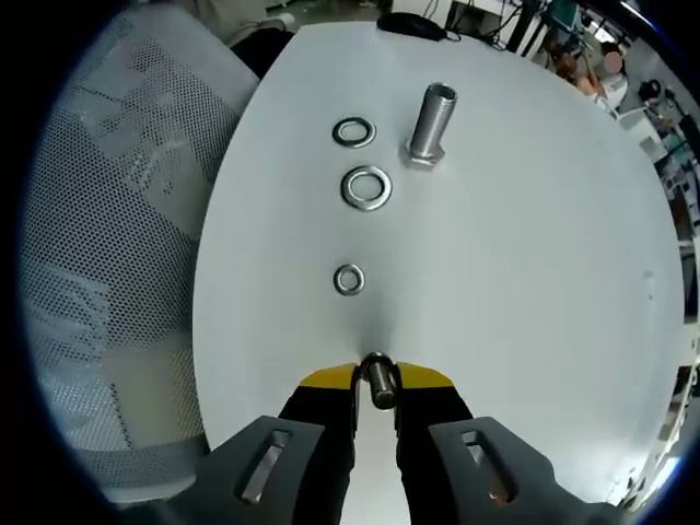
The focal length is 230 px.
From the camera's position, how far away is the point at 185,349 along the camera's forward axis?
15.3cm

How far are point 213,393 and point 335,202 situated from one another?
0.171 m

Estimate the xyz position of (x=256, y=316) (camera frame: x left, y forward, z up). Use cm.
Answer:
(7.3, 13.9, -3.6)

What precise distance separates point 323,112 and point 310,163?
0.062 metres

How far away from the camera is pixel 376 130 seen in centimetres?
17.1

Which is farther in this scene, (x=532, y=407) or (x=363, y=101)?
(x=363, y=101)

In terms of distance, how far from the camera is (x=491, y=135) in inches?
6.90

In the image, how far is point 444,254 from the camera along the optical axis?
0.149 metres

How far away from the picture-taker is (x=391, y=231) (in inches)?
5.97

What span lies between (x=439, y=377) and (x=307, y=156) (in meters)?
0.171

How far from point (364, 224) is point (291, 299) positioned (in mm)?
68

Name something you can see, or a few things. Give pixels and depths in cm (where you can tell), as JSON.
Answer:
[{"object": "small washer", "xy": [350, 279], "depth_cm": 14.4}, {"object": "mesh chair", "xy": [109, 219]}, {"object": "white counter", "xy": [525, 284], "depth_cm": 14.5}, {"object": "large washer", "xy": [366, 187], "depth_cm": 15.8}, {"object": "threaded stud", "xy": [428, 124], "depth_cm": 12.3}]

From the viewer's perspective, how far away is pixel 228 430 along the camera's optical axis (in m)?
0.118

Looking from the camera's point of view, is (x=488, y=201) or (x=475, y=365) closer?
(x=475, y=365)

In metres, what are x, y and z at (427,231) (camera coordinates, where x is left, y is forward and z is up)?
(-0.041, 0.152, 0.021)

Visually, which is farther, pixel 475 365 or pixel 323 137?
pixel 323 137

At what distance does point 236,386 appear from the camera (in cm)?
12.7

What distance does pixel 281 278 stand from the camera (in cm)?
14.4
